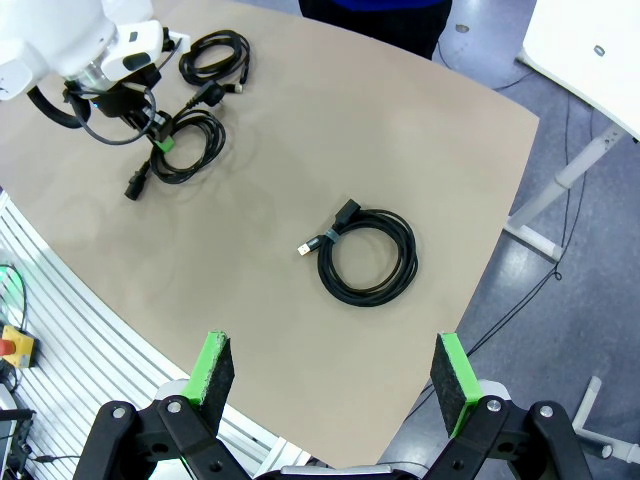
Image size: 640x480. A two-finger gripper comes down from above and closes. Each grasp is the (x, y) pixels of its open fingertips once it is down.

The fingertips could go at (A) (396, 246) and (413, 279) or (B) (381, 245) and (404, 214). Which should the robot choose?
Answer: B

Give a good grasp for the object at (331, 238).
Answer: [[386, 260], [423, 265]]

